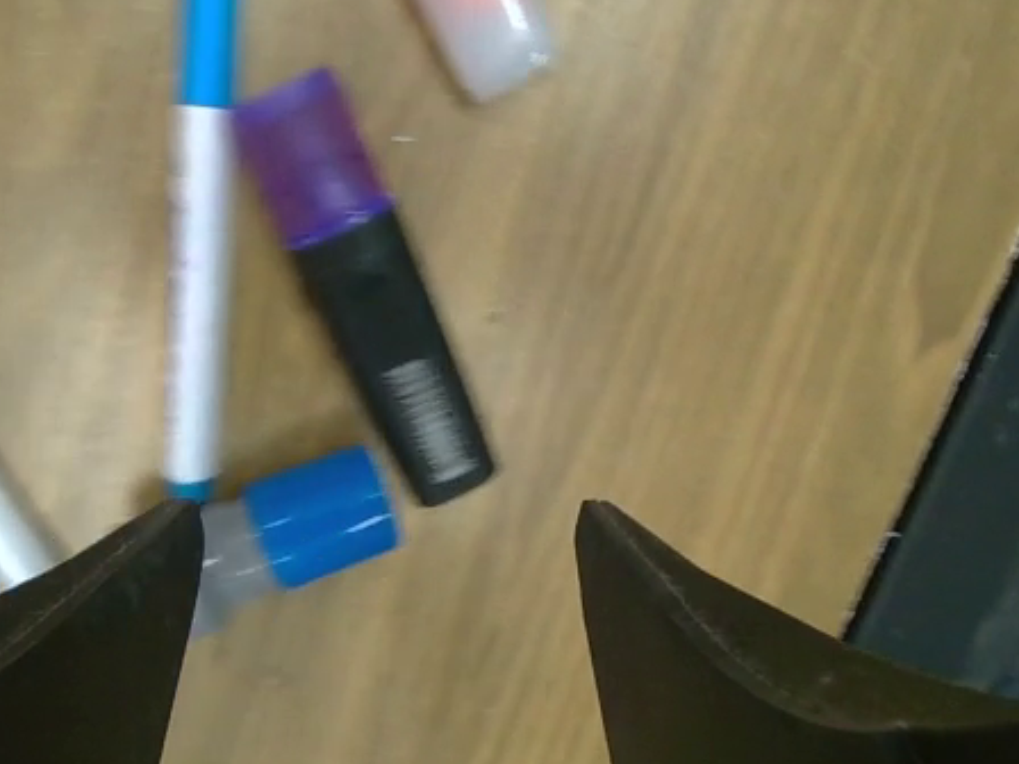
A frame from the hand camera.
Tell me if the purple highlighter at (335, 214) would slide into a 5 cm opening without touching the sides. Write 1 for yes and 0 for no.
1
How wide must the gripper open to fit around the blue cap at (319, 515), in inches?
Side to side, the width of the blue cap at (319, 515) is about 1.2 in.
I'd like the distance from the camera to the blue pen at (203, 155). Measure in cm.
From where the picture was taken, the blue pen at (203, 155) is about 19.7 cm away.
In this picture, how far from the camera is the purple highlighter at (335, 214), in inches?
The purple highlighter at (335, 214) appears at a camera distance of 7.7 in.
